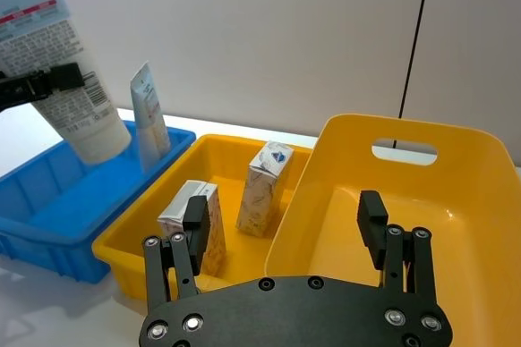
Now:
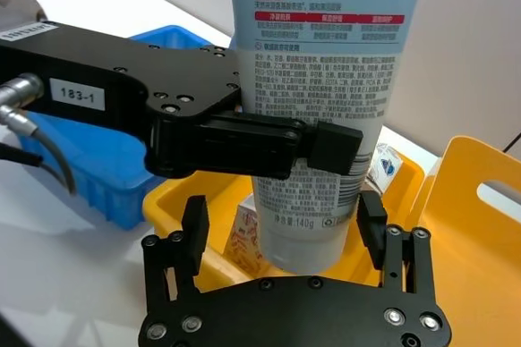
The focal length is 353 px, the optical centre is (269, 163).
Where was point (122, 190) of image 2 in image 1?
[77, 243]
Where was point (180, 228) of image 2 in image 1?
[125, 253]
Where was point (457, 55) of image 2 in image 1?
[322, 61]
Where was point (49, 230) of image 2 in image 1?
[30, 304]
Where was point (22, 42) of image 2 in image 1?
out of view
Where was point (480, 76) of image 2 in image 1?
[345, 69]
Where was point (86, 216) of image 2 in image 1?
[59, 284]
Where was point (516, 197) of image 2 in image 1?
[423, 150]
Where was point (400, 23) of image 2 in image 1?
moved
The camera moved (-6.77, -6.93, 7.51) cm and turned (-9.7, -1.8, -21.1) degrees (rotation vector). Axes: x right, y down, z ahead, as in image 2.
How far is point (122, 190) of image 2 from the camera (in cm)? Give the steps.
Match in image 1: (77, 243)
Lens distortion: small
With the camera's turn undone = (77, 243) rotated by (9.7, 1.8, 21.1) degrees = (87, 112)
Parallax in y = 112 - 190 = -78 px
Pixels from centre = 112 - 163 = -51 px
Depth = (focal length × move down - pixels from centre × move ahead) / parallax = (353 × (-6.93) - (-51) × 7.51) / (-78) = (-2446.29 - (-383.01)) / (-78) = -2063.28 / (-78) = 26.5 cm
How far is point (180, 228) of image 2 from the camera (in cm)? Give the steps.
Match in image 1: (125, 253)
Lens distortion: small
With the camera's turn undone = (125, 253) rotated by (9.7, 1.8, 21.1) degrees = (128, 138)
Parallax in y = 138 - 228 = -90 px
Pixels from centre = 138 - 163 = -25 px
Depth = (focal length × move down - pixels from centre × move ahead) / parallax = (353 × (-6.93) - (-25) × 7.51) / (-90) = (-2446.29 - (-187.75)) / (-90) = -2258.54 / (-90) = 25.1 cm
